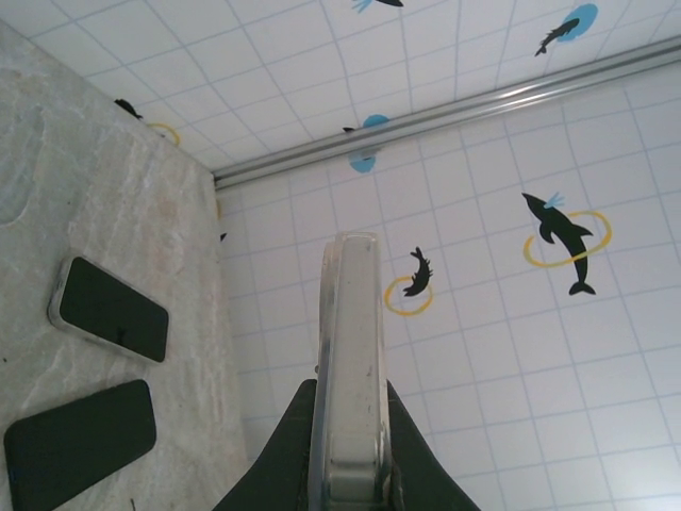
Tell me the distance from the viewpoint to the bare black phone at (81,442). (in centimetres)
35.7 cm
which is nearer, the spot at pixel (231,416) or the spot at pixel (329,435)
the spot at pixel (329,435)
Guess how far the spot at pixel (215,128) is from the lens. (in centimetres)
65.9 cm
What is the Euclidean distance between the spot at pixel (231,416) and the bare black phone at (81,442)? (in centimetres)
28.7 cm
